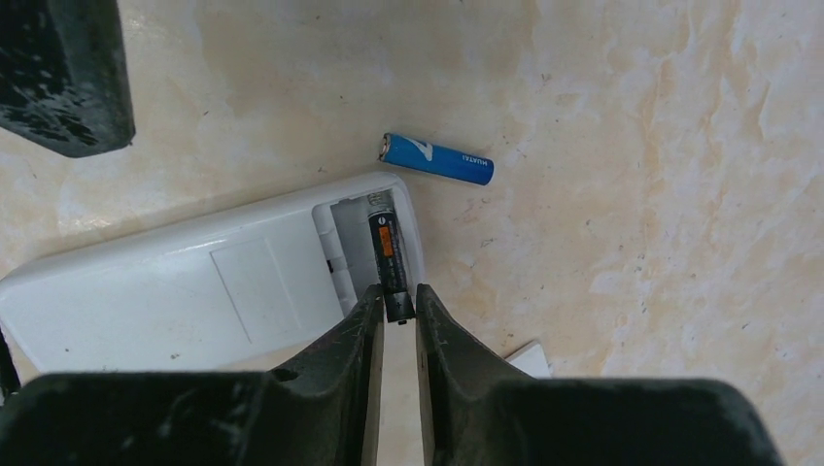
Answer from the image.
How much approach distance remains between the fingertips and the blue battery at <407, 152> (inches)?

1.4 inches

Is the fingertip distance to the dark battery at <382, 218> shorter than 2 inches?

yep

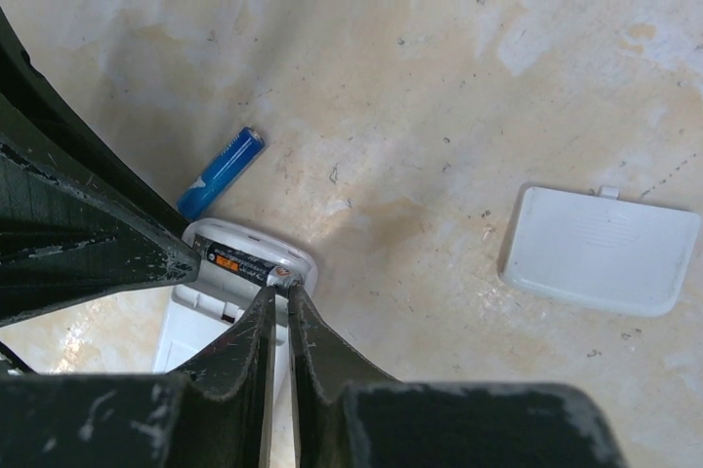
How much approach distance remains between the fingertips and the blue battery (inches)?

1.7 inches

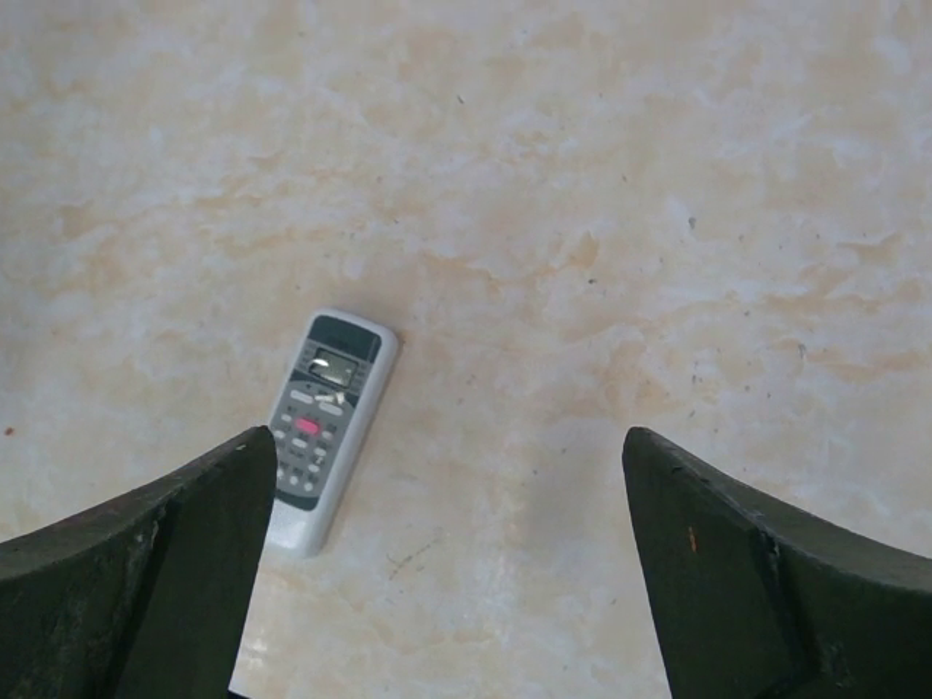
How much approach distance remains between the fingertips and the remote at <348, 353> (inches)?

5.6 inches

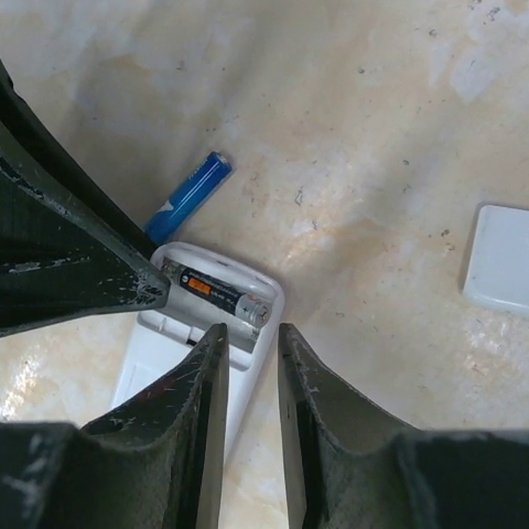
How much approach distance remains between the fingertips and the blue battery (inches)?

2.3 inches

